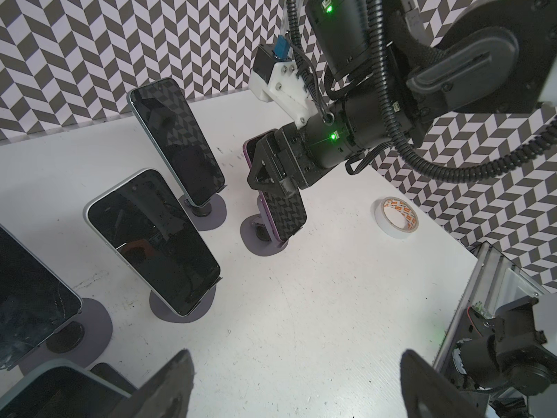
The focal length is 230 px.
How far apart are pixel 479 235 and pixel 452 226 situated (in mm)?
58

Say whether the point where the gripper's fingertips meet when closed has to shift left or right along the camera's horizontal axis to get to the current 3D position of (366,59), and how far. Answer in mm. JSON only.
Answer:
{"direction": "right", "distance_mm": 62}

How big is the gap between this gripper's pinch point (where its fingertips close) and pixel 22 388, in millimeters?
153

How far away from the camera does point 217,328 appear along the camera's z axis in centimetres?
31.2

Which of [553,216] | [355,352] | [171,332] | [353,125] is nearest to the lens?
[353,125]

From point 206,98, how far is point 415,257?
0.622 meters

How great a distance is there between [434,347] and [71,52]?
761 millimetres

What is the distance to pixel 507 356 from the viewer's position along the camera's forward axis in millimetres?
262

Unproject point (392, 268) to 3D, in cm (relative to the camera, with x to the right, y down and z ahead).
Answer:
(21.9, 10.6, 43.1)

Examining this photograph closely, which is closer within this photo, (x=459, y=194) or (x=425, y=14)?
(x=425, y=14)

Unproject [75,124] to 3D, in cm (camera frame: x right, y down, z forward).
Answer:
(-39.5, -15.0, 49.8)

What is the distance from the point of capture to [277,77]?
0.271 m

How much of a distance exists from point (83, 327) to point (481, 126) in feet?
2.383

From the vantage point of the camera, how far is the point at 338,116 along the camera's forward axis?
0.226 meters

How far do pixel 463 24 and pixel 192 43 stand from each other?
0.559 metres

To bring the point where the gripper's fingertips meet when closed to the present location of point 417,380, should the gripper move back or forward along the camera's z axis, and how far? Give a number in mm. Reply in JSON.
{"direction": "back", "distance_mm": 21}

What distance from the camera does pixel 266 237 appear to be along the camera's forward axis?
1.340ft

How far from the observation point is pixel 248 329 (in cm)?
31.8

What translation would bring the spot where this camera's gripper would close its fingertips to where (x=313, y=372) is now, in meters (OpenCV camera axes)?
(0.042, 0.151, 0.211)

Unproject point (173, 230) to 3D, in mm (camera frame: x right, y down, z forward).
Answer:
(-109, 23, 251)

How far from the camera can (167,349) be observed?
0.943 feet

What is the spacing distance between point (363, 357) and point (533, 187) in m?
0.465

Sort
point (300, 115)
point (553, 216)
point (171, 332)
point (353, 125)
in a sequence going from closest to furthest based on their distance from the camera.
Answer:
point (353, 125)
point (300, 115)
point (171, 332)
point (553, 216)

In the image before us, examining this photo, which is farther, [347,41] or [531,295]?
[531,295]

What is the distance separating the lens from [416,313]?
38.5 cm

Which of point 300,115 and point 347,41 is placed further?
point 300,115

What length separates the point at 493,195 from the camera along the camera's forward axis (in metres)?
0.486
